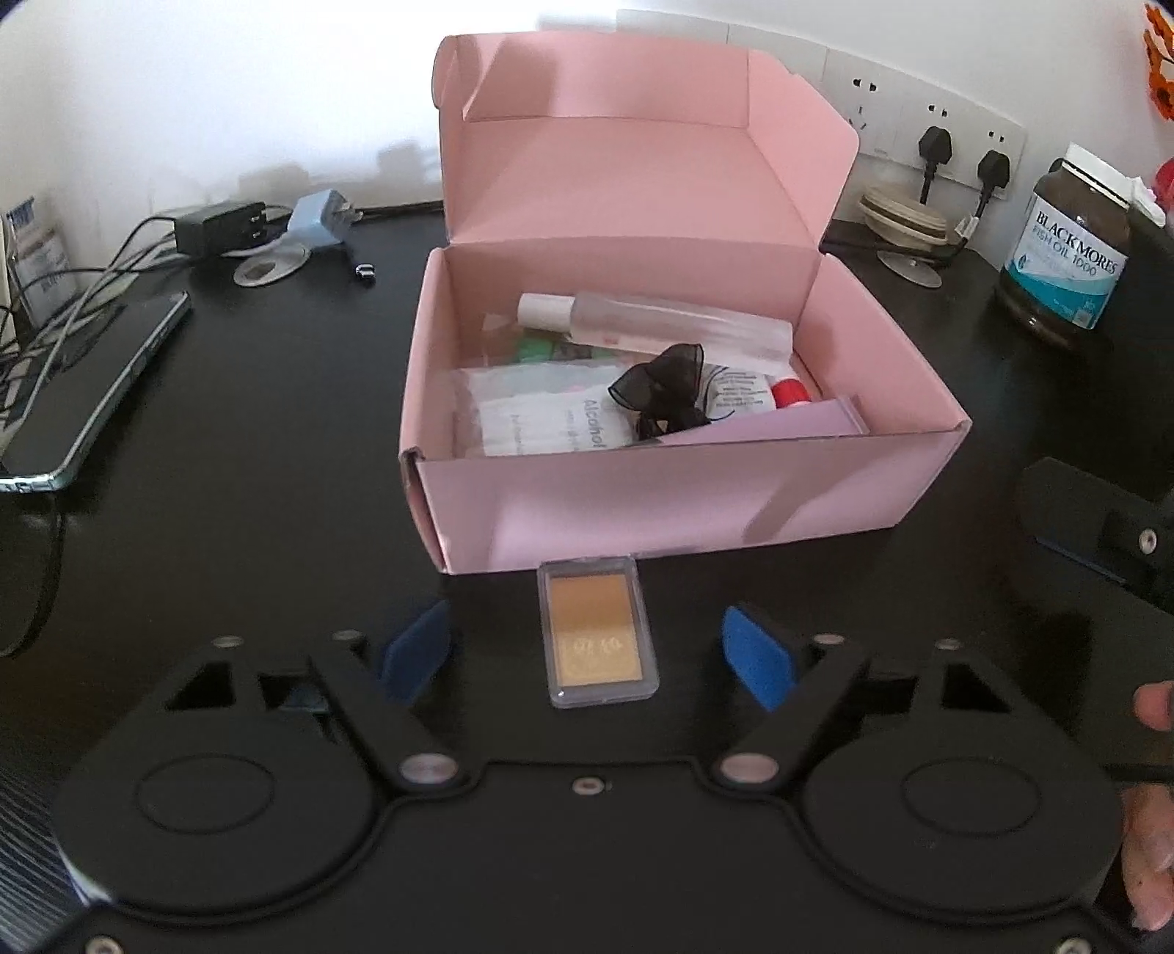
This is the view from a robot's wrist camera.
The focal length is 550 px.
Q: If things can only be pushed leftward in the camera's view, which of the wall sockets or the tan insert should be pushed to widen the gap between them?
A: The tan insert.
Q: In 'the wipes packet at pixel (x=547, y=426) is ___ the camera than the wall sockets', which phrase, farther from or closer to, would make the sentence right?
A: Closer to.
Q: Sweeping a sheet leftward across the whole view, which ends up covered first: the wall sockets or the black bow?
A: The wall sockets.
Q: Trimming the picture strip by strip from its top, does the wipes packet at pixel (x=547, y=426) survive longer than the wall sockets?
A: Yes.
